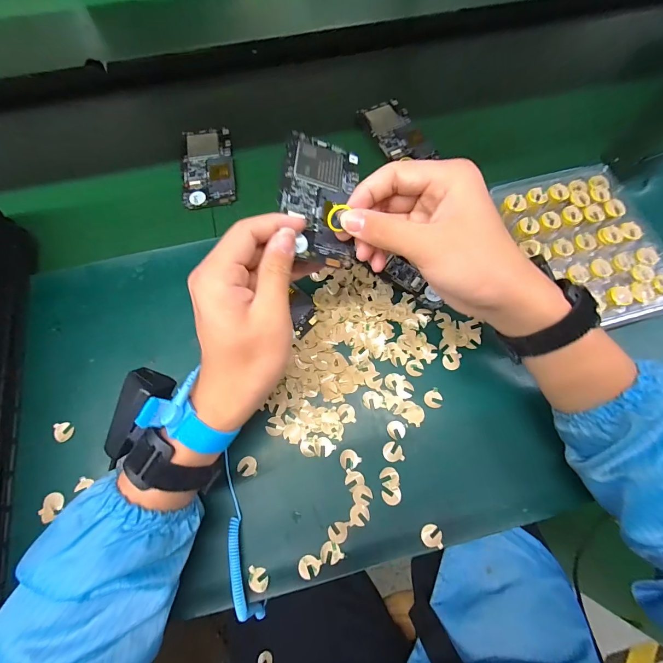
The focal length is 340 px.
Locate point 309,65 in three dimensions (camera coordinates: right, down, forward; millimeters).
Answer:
(-56, -695, 879)

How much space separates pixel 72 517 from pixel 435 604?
424mm

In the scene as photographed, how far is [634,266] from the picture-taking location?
0.331 metres

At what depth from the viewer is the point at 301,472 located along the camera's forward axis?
1.026 feet

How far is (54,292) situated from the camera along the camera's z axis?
353 mm

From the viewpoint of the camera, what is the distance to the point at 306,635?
0.394 meters

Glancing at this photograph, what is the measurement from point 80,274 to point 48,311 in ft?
0.157

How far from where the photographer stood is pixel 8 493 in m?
0.295

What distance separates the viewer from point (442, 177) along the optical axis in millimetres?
223

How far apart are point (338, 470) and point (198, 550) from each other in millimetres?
136

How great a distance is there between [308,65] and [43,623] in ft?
3.630

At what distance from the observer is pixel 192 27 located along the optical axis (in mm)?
730

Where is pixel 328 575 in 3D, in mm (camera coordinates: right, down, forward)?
(-3, 207, 285)

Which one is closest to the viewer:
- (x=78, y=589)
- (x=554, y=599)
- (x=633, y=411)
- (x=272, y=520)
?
(x=78, y=589)

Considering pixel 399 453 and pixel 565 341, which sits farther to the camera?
pixel 399 453

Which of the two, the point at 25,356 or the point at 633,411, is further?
the point at 25,356

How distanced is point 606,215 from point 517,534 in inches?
16.03

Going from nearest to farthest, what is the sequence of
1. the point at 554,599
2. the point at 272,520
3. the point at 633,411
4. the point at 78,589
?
the point at 78,589
the point at 633,411
the point at 272,520
the point at 554,599

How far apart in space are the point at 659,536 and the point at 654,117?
0.397 m

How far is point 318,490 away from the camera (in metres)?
0.308

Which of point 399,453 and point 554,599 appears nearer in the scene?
point 399,453

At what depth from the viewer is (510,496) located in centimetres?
30.5

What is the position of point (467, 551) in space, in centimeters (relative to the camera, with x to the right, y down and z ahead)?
(18.2, 29.3, 44.8)
